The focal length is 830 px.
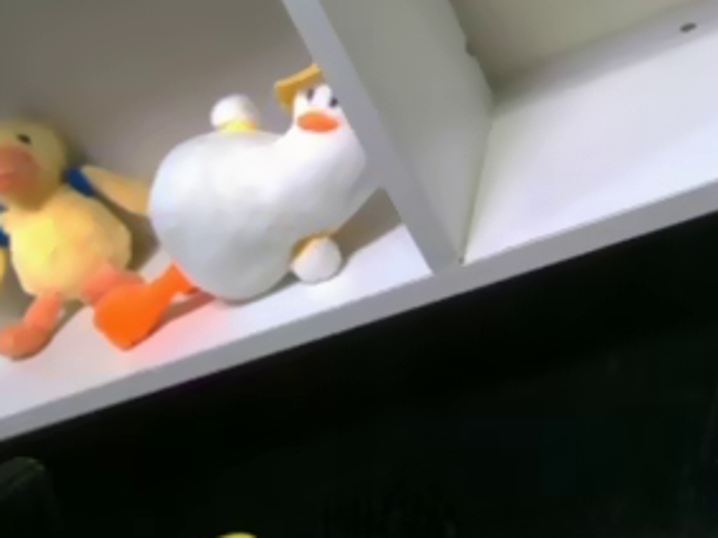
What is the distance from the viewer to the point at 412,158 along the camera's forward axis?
311mm

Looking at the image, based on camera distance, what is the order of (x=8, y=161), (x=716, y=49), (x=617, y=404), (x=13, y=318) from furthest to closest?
1. (x=13, y=318)
2. (x=8, y=161)
3. (x=716, y=49)
4. (x=617, y=404)

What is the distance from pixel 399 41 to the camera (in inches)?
13.52

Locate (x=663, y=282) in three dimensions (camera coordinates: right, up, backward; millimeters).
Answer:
(149, -7, -393)

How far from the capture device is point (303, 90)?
35.8 centimetres

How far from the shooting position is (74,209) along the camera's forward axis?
0.491 metres

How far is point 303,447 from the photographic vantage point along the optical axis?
0.434 m

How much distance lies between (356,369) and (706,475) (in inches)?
8.67

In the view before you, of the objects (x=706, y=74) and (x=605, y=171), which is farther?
(x=706, y=74)

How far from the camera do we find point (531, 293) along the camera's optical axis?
44.3 cm

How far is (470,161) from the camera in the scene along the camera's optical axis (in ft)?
1.238

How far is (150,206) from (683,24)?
28.1 cm

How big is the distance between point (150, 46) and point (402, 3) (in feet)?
0.590

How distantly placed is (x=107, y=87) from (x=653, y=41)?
31.2 centimetres

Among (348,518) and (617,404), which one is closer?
(617,404)

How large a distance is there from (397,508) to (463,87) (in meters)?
0.202

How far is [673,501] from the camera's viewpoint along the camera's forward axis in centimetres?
28.9

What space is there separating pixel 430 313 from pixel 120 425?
22.5 centimetres

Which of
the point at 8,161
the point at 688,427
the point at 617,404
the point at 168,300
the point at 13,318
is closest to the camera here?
the point at 688,427

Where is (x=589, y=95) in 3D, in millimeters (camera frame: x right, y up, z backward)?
(114, 86, -397)

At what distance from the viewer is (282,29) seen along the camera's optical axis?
459 millimetres

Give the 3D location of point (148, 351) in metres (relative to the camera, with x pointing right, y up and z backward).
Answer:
(-0.096, -0.038, -0.401)

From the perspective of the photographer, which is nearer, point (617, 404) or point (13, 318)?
point (617, 404)
